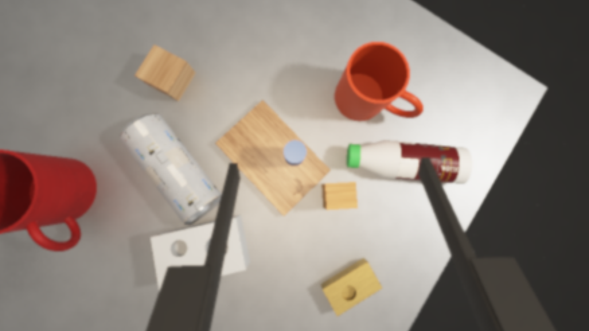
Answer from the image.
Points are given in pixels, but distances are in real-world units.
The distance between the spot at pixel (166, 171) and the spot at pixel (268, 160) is 11.9 cm.
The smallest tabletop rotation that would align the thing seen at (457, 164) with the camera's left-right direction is 5°.
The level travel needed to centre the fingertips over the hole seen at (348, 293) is 14.3 cm.
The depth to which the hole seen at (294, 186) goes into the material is 0.7 cm.
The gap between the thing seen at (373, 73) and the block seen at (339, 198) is 8.1 cm.
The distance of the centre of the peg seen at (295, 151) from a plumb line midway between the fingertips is 3.1 cm.
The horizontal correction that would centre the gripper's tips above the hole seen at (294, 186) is 1.5 cm.
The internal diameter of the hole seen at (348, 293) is 1.8 cm.
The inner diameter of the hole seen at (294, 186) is 2.0 cm.
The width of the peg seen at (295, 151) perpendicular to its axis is 2.5 cm.
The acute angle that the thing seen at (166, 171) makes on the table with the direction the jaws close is 52°.
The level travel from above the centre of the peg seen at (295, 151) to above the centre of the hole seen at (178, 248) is 16.6 cm.
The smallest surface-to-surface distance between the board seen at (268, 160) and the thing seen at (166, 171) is 3.1 cm.
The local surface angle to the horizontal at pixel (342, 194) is 0°.
